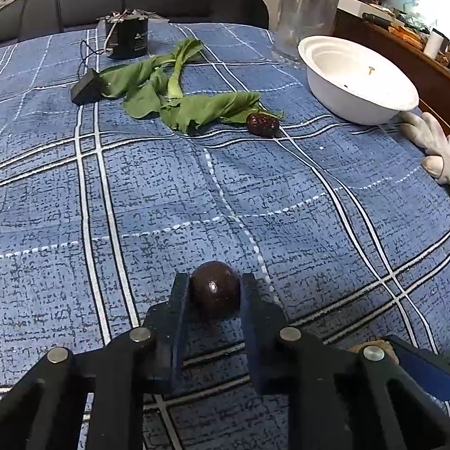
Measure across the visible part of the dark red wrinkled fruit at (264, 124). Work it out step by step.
Actual size: about 2.9 cm
Edges: (246, 120), (280, 129)
Size in pixels = sqrt((280 - 246)^2 + (129 - 120)^2) = 35 px
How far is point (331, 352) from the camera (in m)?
0.066
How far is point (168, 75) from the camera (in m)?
0.263
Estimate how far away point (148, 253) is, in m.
0.135
